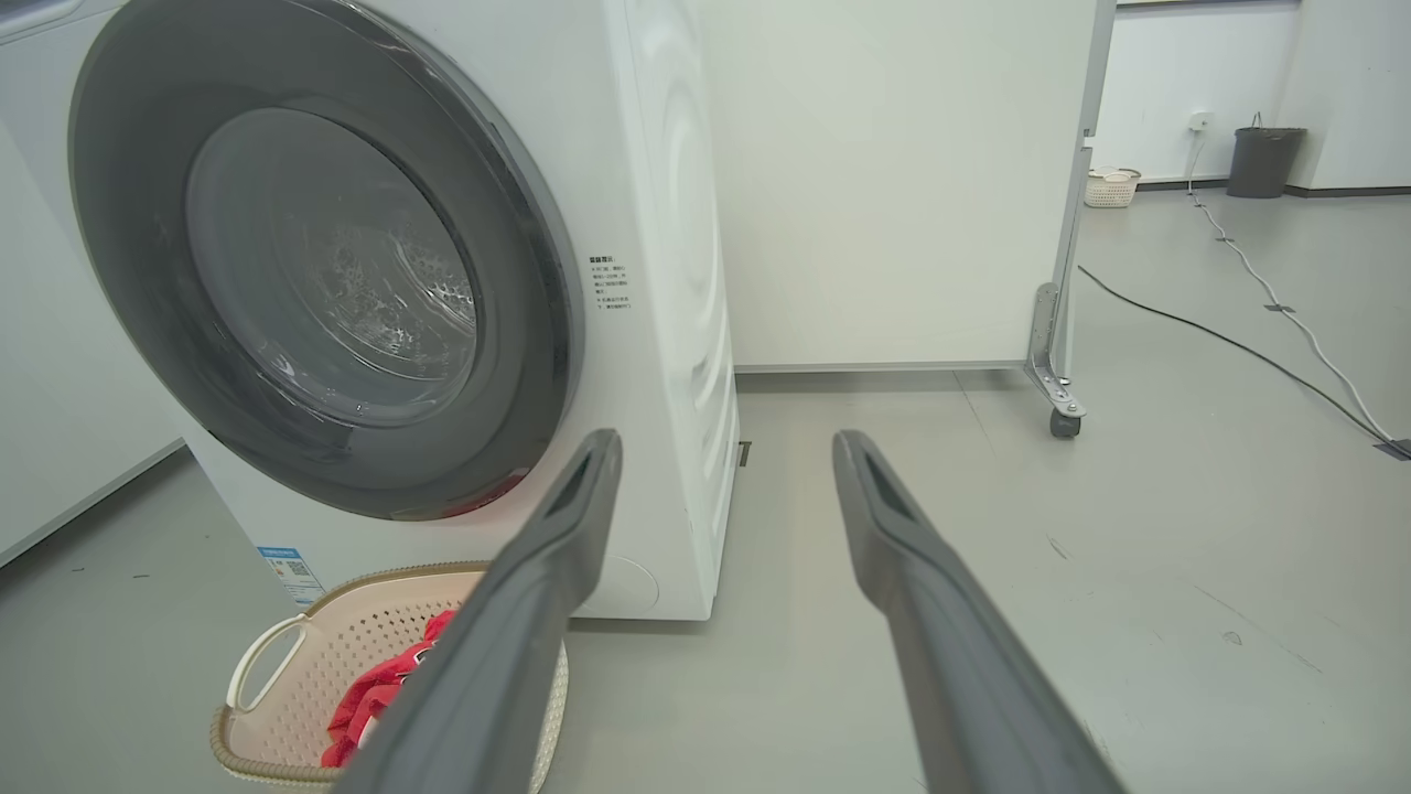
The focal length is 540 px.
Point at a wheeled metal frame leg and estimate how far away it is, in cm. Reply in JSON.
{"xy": [1065, 420], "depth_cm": 93.9}
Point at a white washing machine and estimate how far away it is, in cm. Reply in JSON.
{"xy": [394, 183], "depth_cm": 43.7}
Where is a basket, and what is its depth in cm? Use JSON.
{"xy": [365, 621], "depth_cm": 63.6}
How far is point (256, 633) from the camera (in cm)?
79.7
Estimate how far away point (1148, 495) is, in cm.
79.6
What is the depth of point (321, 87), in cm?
36.0
